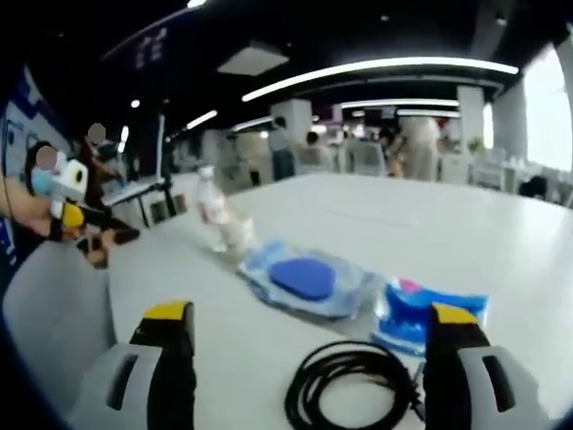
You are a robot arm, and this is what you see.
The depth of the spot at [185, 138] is 4800 millimeters.
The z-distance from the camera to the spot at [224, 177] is 4956 millimeters.
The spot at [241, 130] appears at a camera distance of 5132 millimeters.
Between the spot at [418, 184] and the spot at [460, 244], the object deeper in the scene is the spot at [418, 184].
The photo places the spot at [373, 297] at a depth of 207 millimeters.
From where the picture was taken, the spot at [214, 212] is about 399 millimeters away.
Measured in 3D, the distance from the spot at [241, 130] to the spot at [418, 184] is 5148 millimeters.
